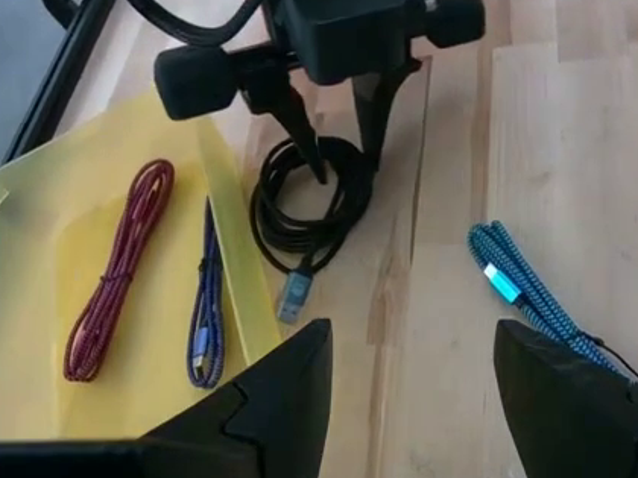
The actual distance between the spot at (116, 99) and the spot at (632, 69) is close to 43.3 cm.
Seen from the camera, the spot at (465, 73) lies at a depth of 34.4 cm.
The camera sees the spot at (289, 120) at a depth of 29.3 cm.
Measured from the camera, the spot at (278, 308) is 31.5 cm away.
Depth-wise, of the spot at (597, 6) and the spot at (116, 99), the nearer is the spot at (597, 6).
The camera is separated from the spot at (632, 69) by 29.5 cm.
